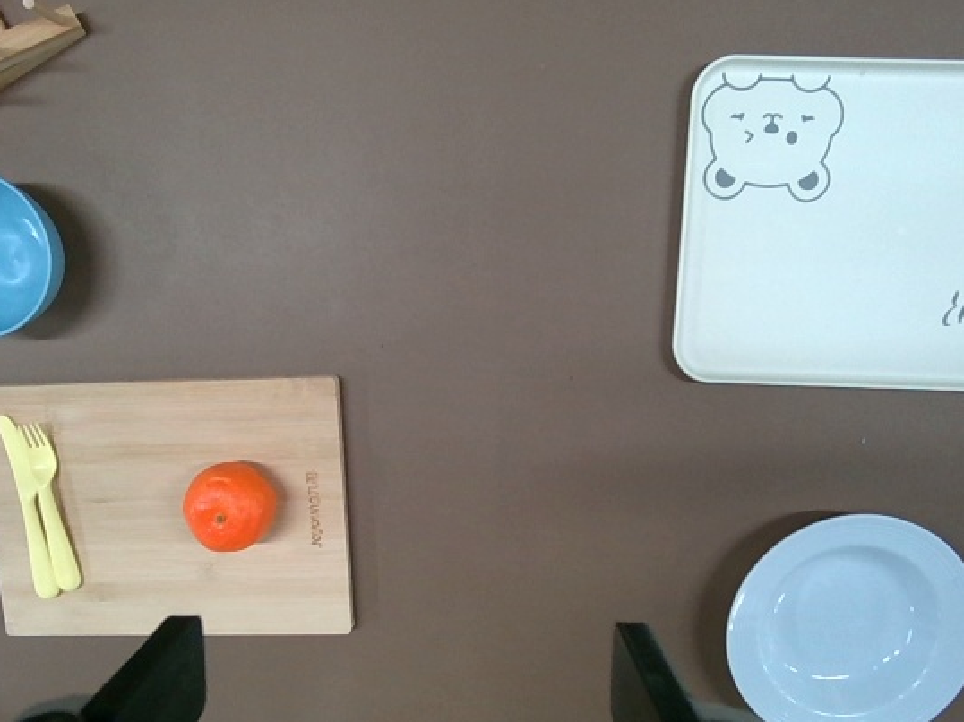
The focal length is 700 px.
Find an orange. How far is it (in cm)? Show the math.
Pixel: (230, 498)
Endpoints: (197, 538), (262, 473)
Span in the image = √((262 − 197)² + (538 − 473)²) = 92 px
Physical span ≈ 7.3 cm
Depth = focal length × physical span ÷ span in the image = 700 × 7.3 ÷ 92 = 55.5 cm
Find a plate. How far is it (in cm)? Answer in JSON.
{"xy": [855, 618], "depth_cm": 63.0}
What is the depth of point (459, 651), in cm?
65.2
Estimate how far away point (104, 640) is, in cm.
66.2
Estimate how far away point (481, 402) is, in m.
0.614
